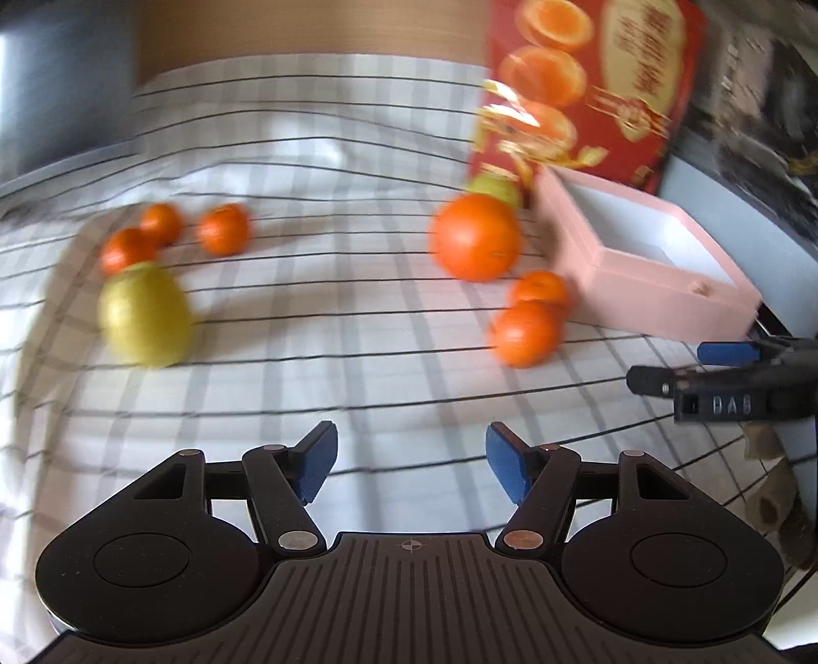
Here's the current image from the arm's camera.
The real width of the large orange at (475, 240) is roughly 6.7 cm.
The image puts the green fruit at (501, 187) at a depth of 33.4 cm.
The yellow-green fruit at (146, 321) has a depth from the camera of 17.3 cm.
